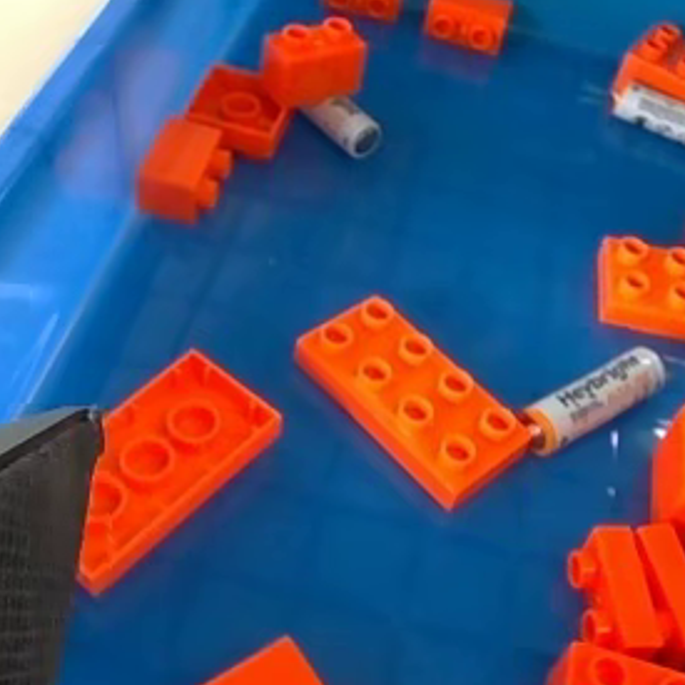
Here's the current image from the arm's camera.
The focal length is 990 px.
The length of the orange brick at <434, 419> is what? I need it in centimeters. Leave out the unit. 5.9
how far away is the orange brick at <434, 419> from the camera in this shot
I need it in centimeters. Leave out the unit. 24.9
What's the depth to the white battery at <589, 402>? I need it in centimeters. Leave out the unit. 25.8
